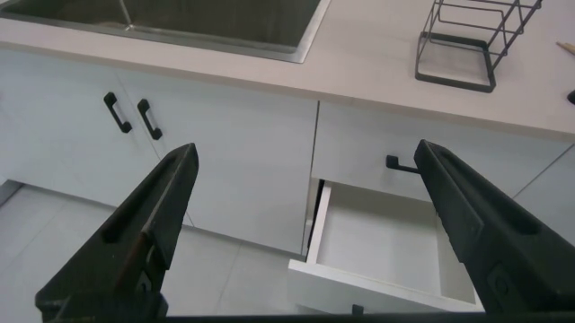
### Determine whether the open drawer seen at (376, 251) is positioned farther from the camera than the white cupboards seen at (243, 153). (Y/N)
Y

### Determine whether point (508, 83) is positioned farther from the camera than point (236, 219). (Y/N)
N

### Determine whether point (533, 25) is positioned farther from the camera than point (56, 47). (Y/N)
Y

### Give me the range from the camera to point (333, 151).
51.3cm

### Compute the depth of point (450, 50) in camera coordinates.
49.9cm

